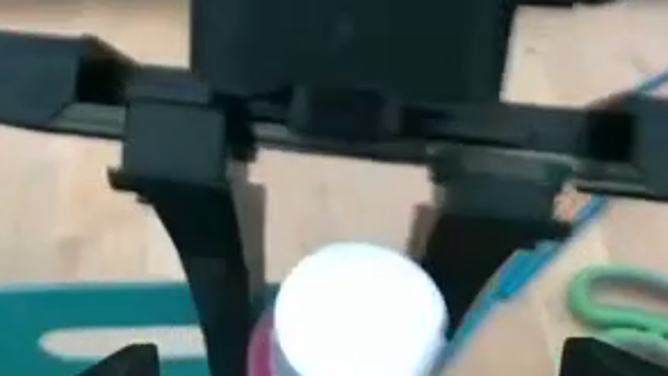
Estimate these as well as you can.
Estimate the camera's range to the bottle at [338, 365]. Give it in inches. 4.5 inches.
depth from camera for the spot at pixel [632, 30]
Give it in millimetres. 488 millimetres.
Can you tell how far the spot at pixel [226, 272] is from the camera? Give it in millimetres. 168 millimetres.
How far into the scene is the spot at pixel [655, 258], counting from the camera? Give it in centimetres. 38.8 centimetres.
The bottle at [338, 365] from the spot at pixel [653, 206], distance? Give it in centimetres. 33.9 centimetres.
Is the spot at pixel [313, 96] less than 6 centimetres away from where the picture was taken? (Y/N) N.
